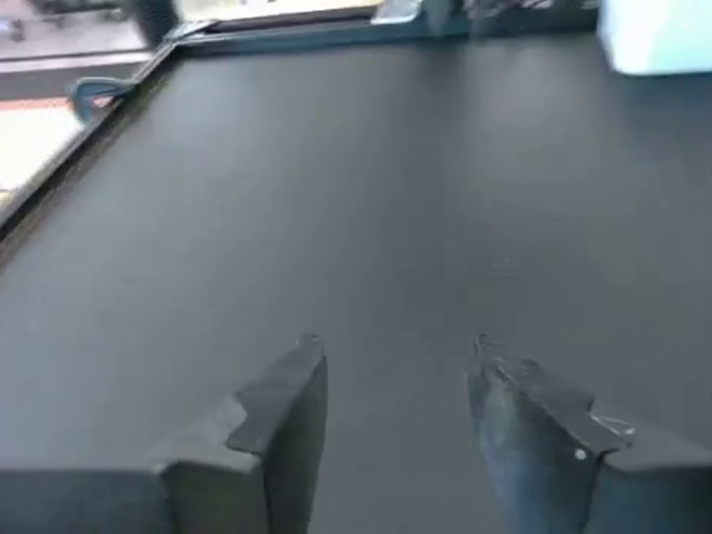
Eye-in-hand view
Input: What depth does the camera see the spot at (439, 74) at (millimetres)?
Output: 515 millimetres
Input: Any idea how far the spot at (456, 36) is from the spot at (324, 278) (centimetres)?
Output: 39.2 centimetres
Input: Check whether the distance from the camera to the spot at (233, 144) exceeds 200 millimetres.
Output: Yes
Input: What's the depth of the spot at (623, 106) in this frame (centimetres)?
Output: 42.6 centimetres
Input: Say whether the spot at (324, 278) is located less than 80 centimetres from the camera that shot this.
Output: Yes
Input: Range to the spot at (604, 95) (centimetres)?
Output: 44.1 centimetres
